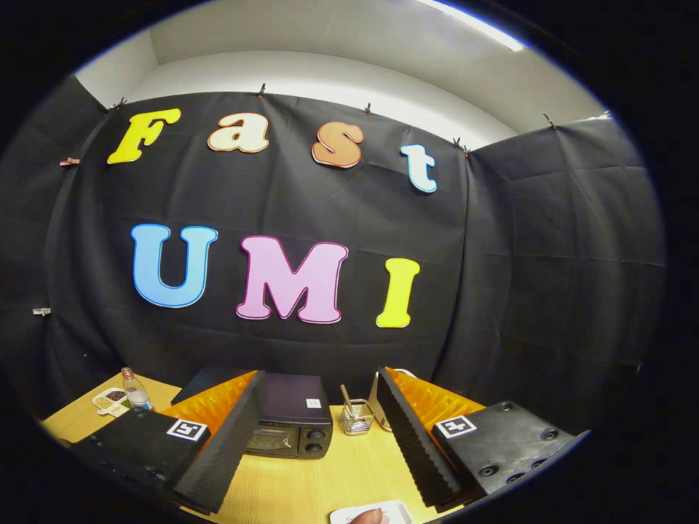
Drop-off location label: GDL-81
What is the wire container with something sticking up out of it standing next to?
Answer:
It is standing next to the black toaster oven.
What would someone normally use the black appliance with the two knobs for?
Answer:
It is normally used for toasting, baking or heating food.
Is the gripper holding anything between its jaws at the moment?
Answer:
No, the jaws are open and nothing is held between them.
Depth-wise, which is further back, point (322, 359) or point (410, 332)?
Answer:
Point (410, 332)
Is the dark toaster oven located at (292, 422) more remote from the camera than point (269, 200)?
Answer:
No
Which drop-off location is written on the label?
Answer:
The drop-off location is GDL-81.
